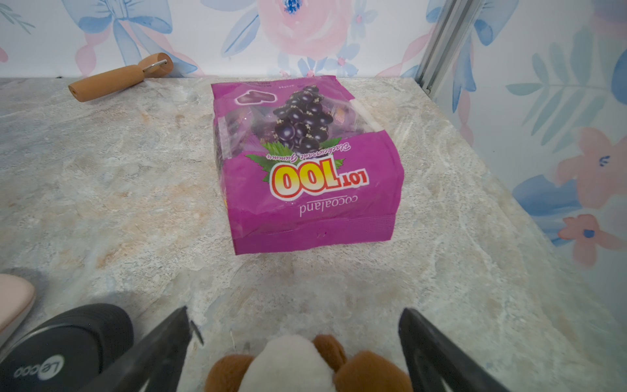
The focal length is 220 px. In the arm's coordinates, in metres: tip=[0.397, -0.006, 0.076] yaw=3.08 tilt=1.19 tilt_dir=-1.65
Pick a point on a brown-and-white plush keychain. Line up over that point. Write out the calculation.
Brown-and-white plush keychain: at (298, 366)
Spot straight below the gripper: (297, 340)
Offset right in the image ≈ 0.001 m
Offset up in the image ≈ -0.011 m
Image right, in the arm's axes = (cos(yaw), sin(yaw)) = (cos(3.08), sin(3.08)) = (-0.998, 0.062)
Image up, in the arm's axes = (-sin(yaw), cos(yaw)) = (-0.062, -0.998)
Move = offset right × image right + offset up × image up = 0.001 × (-0.998, 0.062) + (-0.011) × (-0.062, -0.998) = (0.000, 0.011) m
Target = tip + move = (0.397, -0.006) + (0.000, 0.011) = (0.397, 0.005) m
Distance to move = √(0.000² + 0.011²) = 0.011 m
Lined up before moving (within 0.02 m)? 0.011 < 0.02, so yes
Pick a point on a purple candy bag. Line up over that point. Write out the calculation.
Purple candy bag: at (305, 163)
Spot straight below the gripper: (297, 340)
Offset right in the image ≈ 0.002 m
Offset up in the image ≈ 0.098 m
Image right, in the arm's axes = (cos(yaw), sin(yaw)) = (cos(3.08), sin(3.08)) = (-0.998, 0.062)
Image up, in the arm's axes = (-sin(yaw), cos(yaw)) = (-0.062, -0.998)
Move = offset right × image right + offset up × image up = 0.002 × (-0.998, 0.062) + 0.098 × (-0.062, -0.998) = (-0.008, -0.098) m
Target = tip + move = (0.397, -0.006) + (-0.008, -0.098) = (0.389, -0.104) m
Distance to move = √((-0.008)² + (-0.098)²) = 0.098 m
Lined up before moving (within 0.02 m)? 0.098 ≥ 0.02, so no
